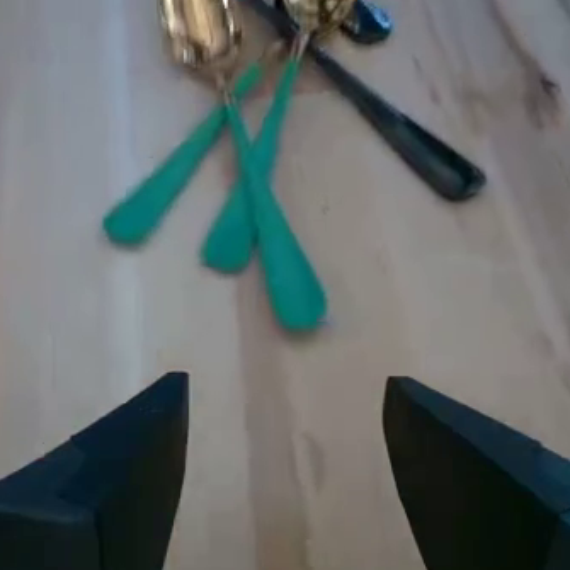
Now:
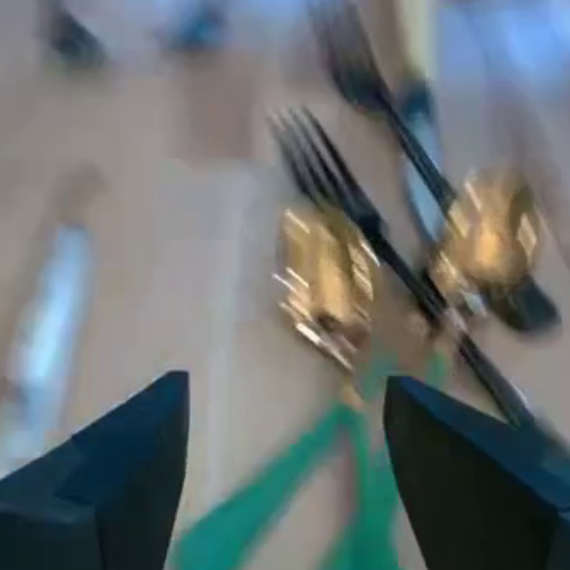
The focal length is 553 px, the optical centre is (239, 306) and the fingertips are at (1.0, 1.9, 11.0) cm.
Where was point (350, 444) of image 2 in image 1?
[230, 137]
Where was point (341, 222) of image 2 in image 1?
out of view
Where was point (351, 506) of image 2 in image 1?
[234, 180]
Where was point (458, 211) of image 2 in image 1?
out of view
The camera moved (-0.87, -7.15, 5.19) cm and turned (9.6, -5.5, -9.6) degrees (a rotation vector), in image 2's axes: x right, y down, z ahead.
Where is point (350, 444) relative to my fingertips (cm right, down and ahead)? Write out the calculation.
In image 1: (230, 137)
Lens distortion: small
With the camera's turn undone = (230, 137) rotated by (-9.6, 5.5, 9.6) degrees = (302, 238)
Shift in y = 238 − 444 = -206 px
Pixels from centre = 238 − 306 = -68 px
Depth = (focal length × move down − pixels from centre × move ahead) / shift = (553 × (-7.15) − (-68) × 5.19) / (-206) = (-3953.95 − (-352.92)) / (-206) = -3601.03 / (-206) = 17.5 cm
Right of the camera = (x − centre x) × depth / focal length = (350 − 239) × 17.5 / 553 = 3.5 cm
Down from the camera = (y − centre y) × depth / focal length = (444 − 306) × 17.5 / 553 = 4.4 cm
From the fingertips = (right, down, depth) − fingertips = (3.5, 4.4, 17.5) − (1.0, 1.9, 11.0) = (2.5, 2.5, 6.5) cm
Between the fingers? no
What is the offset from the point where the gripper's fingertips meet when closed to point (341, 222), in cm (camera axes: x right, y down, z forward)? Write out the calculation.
In image 1: out of view, so can't triangulate
Estimated depth ≈ 21.7 cm
Right of the camera = (x − centre x) × depth / focal length = (341 − 239) × 21.7 / 553 = 4.0 cm
Down from the camera = (y − centre y) × depth / focal length = (222 − 306) × 21.7 / 553 = -3.3 cm
From the fingertips = (right, down, depth) − fingertips = (4.0, -3.3, 21.7) − (1.0, 1.9, 11.0) = (3.0, -5.2, 10.7) cm
Between the fingers? no
